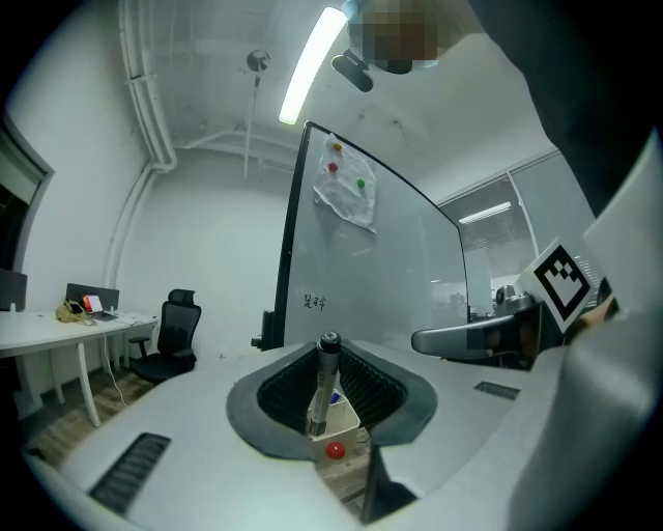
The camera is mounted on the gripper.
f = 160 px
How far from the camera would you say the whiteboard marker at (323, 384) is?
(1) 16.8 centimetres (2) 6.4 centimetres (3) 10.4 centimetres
3
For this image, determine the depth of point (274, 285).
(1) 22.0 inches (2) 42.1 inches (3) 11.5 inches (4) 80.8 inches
4
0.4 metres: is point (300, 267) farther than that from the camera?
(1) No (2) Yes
1
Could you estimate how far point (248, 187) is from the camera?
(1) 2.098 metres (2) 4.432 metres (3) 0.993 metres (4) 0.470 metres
1
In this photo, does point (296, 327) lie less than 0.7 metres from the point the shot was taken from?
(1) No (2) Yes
2
